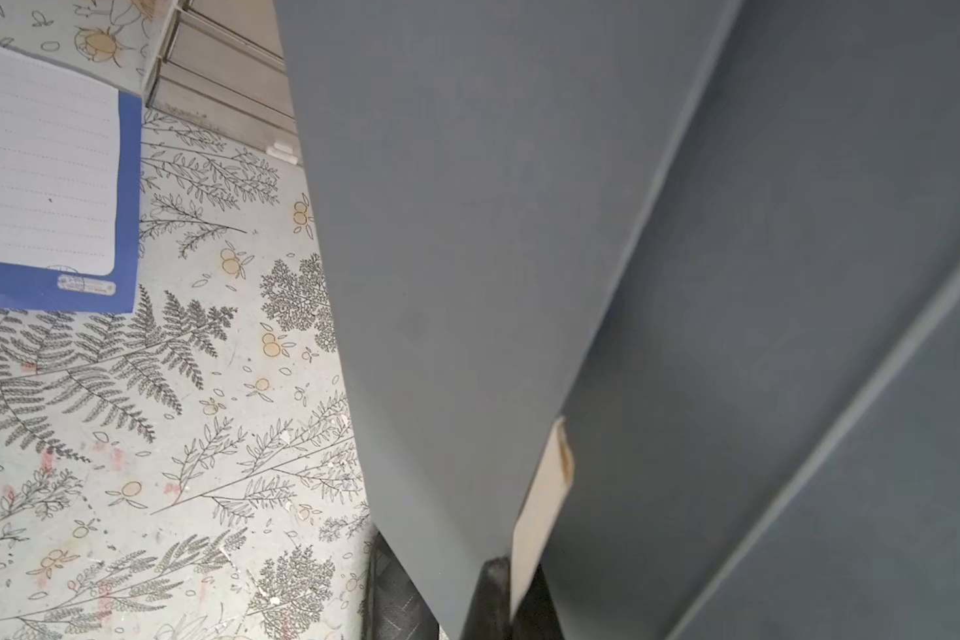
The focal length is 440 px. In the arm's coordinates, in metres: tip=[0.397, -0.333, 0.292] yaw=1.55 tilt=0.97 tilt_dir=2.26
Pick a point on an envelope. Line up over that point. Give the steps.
Envelope: pixel (542, 506)
Spot straight below the gripper: (179, 442)
Error right in the picture ≈ -0.014 m (measured in the arm's xy plane; from this camera angle, the point appears right of the landing spot)
Error up in the picture ≈ 0.021 m (measured in the arm's xy plane; from this camera angle, the point appears below the landing spot)
Picture right, in the arm's axes = (cos(yaw), sin(yaw)) = (cos(1.55), sin(1.55)) = (0.021, 1.000)
Picture up, in the arm's axes = (-sin(yaw), cos(yaw)) = (-1.000, 0.021)
Move = error right × picture right + error up × picture up = -0.014 × (0.021, 1.000) + 0.021 × (-1.000, 0.021) = (-0.021, -0.014) m
Target = tip + move = (0.397, -0.333) + (-0.021, -0.014) = (0.376, -0.347) m
Length of the move = √((-0.021)² + (-0.014)²) = 0.025 m
Lined up before moving (within 0.02 m)? 0.025 ≥ 0.02, so no
